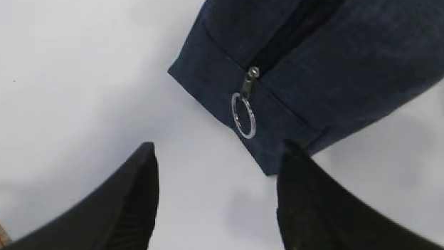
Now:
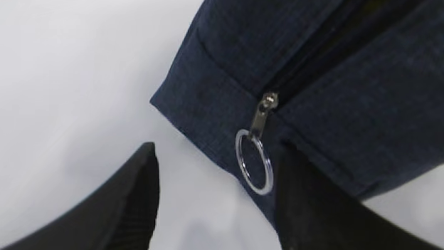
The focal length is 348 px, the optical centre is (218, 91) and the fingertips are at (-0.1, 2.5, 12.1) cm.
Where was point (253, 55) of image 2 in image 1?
[242, 40]
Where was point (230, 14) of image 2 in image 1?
[226, 13]
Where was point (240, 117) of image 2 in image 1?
[234, 84]
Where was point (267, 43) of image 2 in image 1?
[251, 32]
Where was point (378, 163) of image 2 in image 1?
[325, 114]
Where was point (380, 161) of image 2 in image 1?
[326, 113]
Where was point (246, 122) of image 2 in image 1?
[238, 87]
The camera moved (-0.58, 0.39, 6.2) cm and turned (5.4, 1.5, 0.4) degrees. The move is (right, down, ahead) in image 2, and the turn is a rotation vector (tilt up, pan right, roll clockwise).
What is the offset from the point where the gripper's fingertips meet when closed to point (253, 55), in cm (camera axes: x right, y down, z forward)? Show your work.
Match in image 1: (242, 40)
Lens distortion: small
Corrected for the turn = (242, 40) rotated by (-5.4, -1.5, -0.4) degrees = (232, 73)
Shift in x = 232 - 253 = -21 px
Pixels from centre = 232 - 218 = 14 px
Depth = (focal length × move right - pixels from centre × move ahead) / shift = (348 × (-0.58) - 14 × 6.2) / (-21) = (-201.84 - 86.8) / (-21) = -288.64 / (-21) = 13.7 cm
Right of the camera = (x - centre x) × depth / focal length = (253 - 218) × 13.7 / 348 = 1.4 cm
Down from the camera = (y - centre y) × depth / focal length = (55 - 91) × 13.7 / 348 = -1.4 cm
Offset = (right, down, depth) - fingertips = (1.4, -1.4, 13.7) - (-0.1, 2.5, 12.1) = (1.5, -3.9, 1.6) cm
Would the fingertips close on that exact spot? no
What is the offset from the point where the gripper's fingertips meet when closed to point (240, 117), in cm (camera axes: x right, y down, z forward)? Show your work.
Match in image 1: (234, 84)
Lens distortion: small
Corrected for the turn = (234, 84) rotated by (-5.4, -1.5, -0.4) degrees = (225, 117)
Shift in x = 225 - 240 = -15 px
Pixels from centre = 225 - 218 = 7 px
Depth = (focal length × move right - pixels from centre × move ahead) / shift = (348 × (-0.58) - 7 × 6.2) / (-15) = (-201.84 - 43.4) / (-15) = -245.24 / (-15) = 16.3 cm
Right of the camera = (x - centre x) × depth / focal length = (240 - 218) × 16.3 / 348 = 1.0 cm
Down from the camera = (y - centre y) × depth / focal length = (117 - 91) × 16.3 / 348 = 1.2 cm
Offset = (right, down, depth) - fingertips = (1.0, 1.2, 16.3) - (-0.1, 2.5, 12.1) = (1.1, -1.3, 4.2) cm
Would the fingertips close on that exact spot? no
